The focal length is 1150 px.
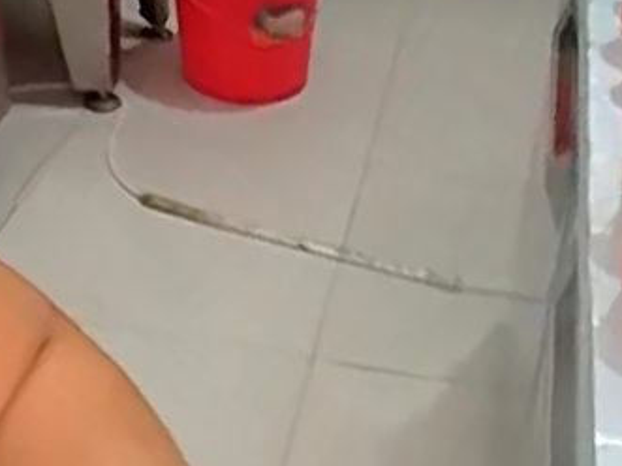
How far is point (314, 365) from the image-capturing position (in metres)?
1.953

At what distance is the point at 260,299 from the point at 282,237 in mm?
158

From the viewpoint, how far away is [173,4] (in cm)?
266.8

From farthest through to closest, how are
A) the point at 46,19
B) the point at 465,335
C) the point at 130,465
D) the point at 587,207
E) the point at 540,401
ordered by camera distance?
the point at 46,19 → the point at 465,335 → the point at 540,401 → the point at 587,207 → the point at 130,465

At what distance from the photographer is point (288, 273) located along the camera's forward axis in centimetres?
207.8

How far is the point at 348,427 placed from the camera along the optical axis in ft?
6.153

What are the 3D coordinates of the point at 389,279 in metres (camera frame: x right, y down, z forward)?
(0.141, 0.082, 2.050)

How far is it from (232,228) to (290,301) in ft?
0.677

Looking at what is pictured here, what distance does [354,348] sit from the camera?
1941 millimetres

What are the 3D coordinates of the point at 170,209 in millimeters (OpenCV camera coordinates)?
(-264, -43, 2219)

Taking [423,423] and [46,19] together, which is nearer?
[423,423]

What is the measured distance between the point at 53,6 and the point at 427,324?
3.650ft

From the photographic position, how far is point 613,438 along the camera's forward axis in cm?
58.1

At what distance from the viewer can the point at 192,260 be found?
84.98 inches

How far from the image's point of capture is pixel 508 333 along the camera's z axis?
195.6cm

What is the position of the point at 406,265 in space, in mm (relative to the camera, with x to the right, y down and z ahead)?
(175, 60, 2093)

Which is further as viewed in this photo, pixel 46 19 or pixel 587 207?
pixel 46 19

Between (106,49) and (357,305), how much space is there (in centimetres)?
88.6

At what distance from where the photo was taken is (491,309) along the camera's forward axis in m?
1.993

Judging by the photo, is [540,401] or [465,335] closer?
[540,401]

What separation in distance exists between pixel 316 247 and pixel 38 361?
1.729 meters

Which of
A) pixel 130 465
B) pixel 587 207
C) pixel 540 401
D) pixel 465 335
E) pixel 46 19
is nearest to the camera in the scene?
pixel 130 465

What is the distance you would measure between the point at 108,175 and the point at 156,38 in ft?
1.920
